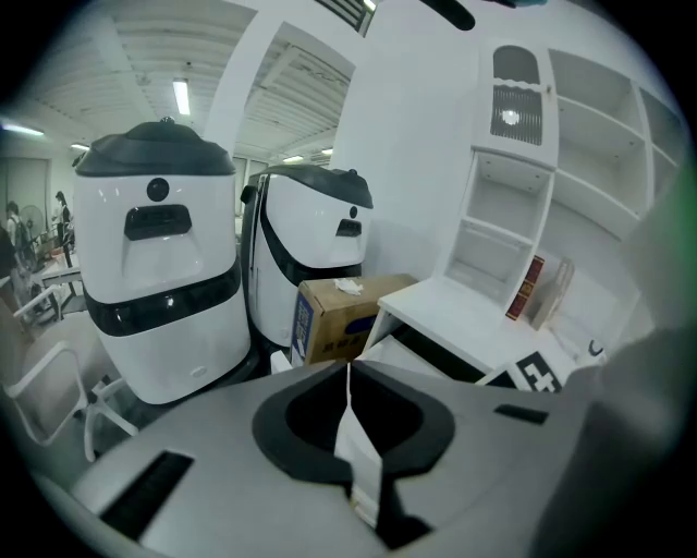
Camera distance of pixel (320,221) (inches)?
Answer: That's 23.9 in.
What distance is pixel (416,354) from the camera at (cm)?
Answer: Roughly 37.6 cm.
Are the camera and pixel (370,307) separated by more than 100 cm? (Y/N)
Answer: N
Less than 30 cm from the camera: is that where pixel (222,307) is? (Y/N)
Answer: N
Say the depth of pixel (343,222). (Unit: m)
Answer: Approximately 0.681 m.
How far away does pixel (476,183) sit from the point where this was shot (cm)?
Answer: About 50.2 cm.
